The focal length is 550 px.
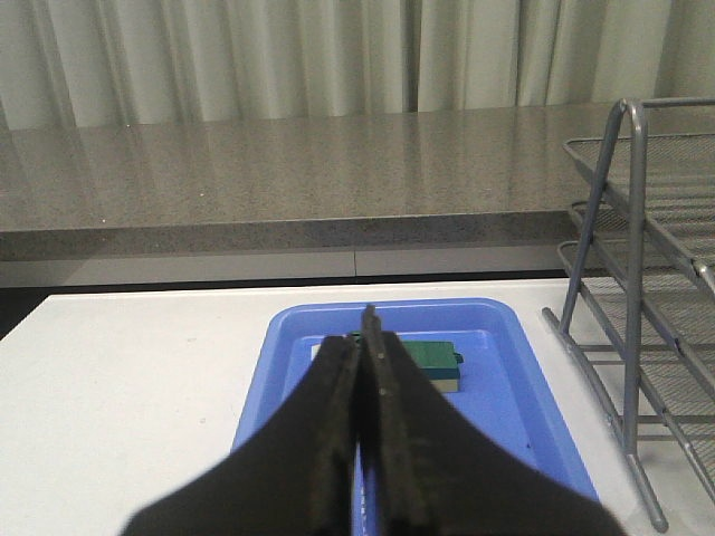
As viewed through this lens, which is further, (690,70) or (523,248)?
(690,70)

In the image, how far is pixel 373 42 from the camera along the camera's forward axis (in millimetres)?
1251

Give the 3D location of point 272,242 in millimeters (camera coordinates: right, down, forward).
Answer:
(-112, -1, 712)

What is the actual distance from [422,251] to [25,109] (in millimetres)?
1118

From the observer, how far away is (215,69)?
1.29 meters

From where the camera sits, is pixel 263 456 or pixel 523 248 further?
pixel 523 248

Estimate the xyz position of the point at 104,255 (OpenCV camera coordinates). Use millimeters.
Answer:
(-336, 16, 729)

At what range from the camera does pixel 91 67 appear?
128.3 cm

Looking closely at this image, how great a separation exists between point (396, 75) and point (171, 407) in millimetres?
938

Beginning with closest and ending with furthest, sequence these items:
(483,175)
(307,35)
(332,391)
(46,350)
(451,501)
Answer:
1. (451,501)
2. (332,391)
3. (46,350)
4. (483,175)
5. (307,35)

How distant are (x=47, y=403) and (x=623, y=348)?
0.54 meters

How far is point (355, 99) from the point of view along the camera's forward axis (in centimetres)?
130.2

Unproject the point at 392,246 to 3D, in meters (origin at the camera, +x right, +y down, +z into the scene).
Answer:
(0.044, 0.004, 0.709)

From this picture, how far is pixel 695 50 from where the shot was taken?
124.1cm

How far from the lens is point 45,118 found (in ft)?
4.43

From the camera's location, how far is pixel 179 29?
125.1 centimetres

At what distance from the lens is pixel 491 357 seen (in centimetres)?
56.3

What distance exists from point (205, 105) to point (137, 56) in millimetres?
175

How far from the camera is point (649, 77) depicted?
1224 mm

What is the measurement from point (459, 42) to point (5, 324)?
102.7 cm

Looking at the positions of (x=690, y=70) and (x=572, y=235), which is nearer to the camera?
(x=572, y=235)

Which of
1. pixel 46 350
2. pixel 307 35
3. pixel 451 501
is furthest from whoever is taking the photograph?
pixel 307 35

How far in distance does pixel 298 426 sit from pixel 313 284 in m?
0.66
